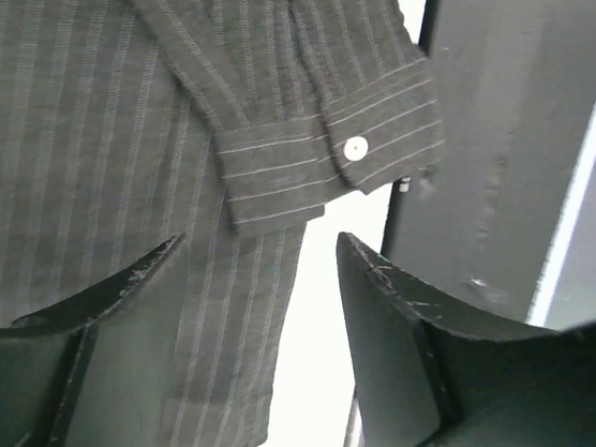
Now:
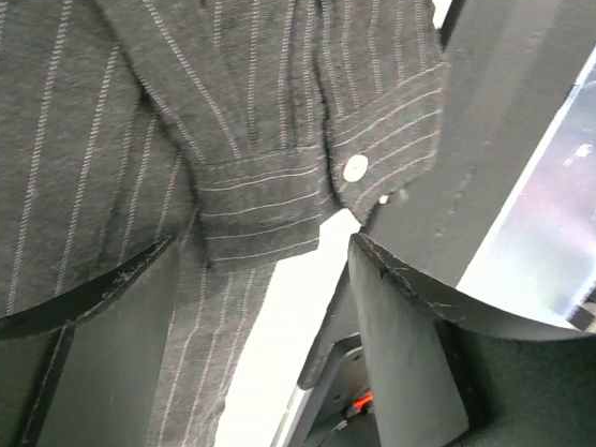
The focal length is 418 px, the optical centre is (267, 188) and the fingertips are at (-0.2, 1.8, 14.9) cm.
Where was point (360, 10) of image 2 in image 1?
[329, 17]
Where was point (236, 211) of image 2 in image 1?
[249, 172]
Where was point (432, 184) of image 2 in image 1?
[457, 177]
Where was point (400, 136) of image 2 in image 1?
[397, 124]
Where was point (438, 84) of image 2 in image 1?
[423, 76]
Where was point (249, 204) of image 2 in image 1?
[259, 166]
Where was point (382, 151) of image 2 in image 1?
[381, 137]
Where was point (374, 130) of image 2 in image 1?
[367, 114]
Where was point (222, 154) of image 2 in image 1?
[233, 121]
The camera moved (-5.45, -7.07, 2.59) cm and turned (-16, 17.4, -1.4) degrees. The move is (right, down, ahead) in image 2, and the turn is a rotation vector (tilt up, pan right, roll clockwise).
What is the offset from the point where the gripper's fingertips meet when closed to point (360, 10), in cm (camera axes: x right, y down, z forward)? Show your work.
Same point in image 1: (329, 17)
Lens distortion: small
Corrected for the turn = (329, 17) rotated by (16, -17.4, 1.4) degrees = (206, -142)
Disparity in x = 206 - 360 = -154 px
Pixels from centre = 206 - 267 = -61 px
Depth = (focal length · move right - pixels from centre · move ahead) / disparity = (418 · (-5.45) - (-61) · 2.59) / (-154) = (-2278.1 - (-157.99)) / (-154) = -2120.11 / (-154) = 13.8 cm
Right of the camera = (x - centre x) · depth / focal length = (360 - 267) · 13.8 / 418 = 3.1 cm
Down from the camera = (y - centre y) · depth / focal length = (10 - 188) · 13.8 / 418 = -5.9 cm
From the fingertips = (right, down, depth) - fingertips = (3.1, -5.9, 13.8) - (-0.2, 1.8, 14.9) = (3.3, -7.7, -1.1) cm
Between the fingers? no
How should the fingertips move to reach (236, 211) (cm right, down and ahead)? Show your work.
Same point in image 1: (249, 172)
Lens distortion: small
Corrected for the turn = (249, 172) rotated by (16, -17.4, 1.4) degrees = (112, 42)
Disparity in y = 42 - 211 = -169 px
Pixels from centre = 42 - 188 = -146 px
Depth = (focal length · move down - pixels from centre · move ahead) / disparity = (418 · (-7.07) - (-146) · 2.59) / (-169) = (-2955.26 - (-378.14)) / (-169) = -2577.12 / (-169) = 15.2 cm
Right of the camera = (x - centre x) · depth / focal length = (236 - 267) · 15.2 / 418 = -1.1 cm
Down from the camera = (y - centre y) · depth / focal length = (211 - 188) · 15.2 / 418 = 0.8 cm
From the fingertips = (right, down, depth) - fingertips = (-1.1, 0.8, 15.2) - (-0.2, 1.8, 14.9) = (-0.9, -1.0, 0.3) cm
Between the fingers? maybe
